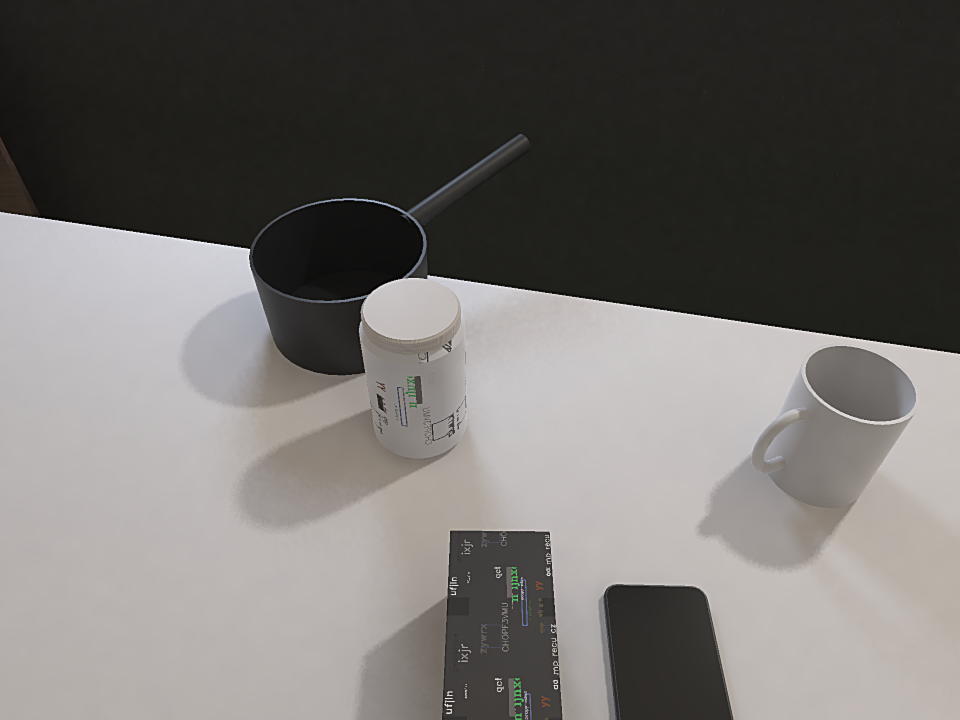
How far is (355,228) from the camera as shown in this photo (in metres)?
0.768

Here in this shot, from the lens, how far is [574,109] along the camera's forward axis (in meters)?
0.947

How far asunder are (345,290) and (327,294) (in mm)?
20

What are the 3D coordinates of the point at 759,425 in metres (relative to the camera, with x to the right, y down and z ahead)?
(0.257, 0.060, 0.652)

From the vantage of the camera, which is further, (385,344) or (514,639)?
(385,344)

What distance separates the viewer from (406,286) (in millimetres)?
568

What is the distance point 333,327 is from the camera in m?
0.648

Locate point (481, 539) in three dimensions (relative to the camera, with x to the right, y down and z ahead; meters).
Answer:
(0.001, 0.119, 0.470)

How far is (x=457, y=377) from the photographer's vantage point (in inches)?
22.57

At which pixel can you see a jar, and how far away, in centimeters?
(415, 366), 53.6 centimeters

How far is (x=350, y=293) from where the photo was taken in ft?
2.553

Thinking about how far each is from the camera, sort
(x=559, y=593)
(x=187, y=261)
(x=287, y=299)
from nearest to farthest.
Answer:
(x=559, y=593), (x=287, y=299), (x=187, y=261)

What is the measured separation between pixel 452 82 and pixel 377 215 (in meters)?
0.313

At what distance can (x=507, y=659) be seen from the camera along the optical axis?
414 millimetres

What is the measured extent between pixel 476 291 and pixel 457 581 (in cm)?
40.3

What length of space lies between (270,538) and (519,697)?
0.847 feet

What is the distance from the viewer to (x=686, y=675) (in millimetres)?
484

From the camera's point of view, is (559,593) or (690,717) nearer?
(690,717)
